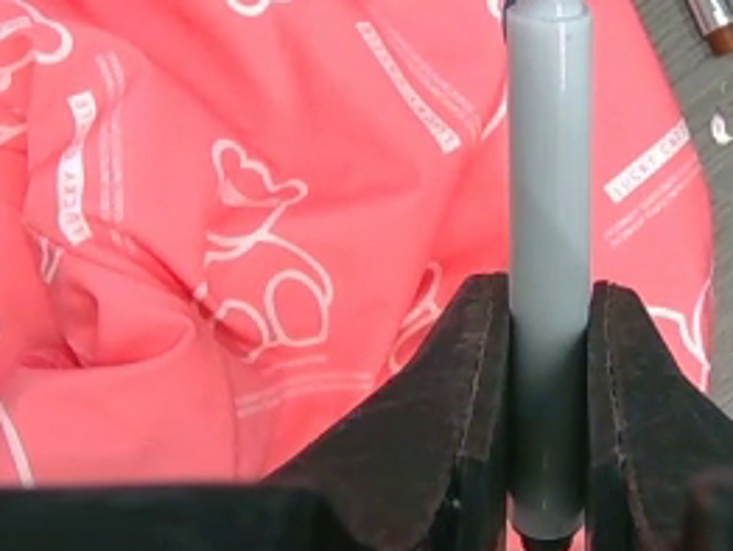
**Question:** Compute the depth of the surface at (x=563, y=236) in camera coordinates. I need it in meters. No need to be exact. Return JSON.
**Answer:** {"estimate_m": 0.12}

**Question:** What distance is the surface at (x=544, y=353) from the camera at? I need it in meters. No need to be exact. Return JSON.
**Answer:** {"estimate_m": 0.12}

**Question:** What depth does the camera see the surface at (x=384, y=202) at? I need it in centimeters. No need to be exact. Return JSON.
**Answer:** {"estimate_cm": 28}

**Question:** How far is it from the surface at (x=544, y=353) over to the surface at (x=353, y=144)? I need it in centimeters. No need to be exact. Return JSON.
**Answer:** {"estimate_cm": 16}

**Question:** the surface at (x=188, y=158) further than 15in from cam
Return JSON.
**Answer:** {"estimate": false}

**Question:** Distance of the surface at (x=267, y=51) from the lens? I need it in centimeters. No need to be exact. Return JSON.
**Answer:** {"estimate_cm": 29}

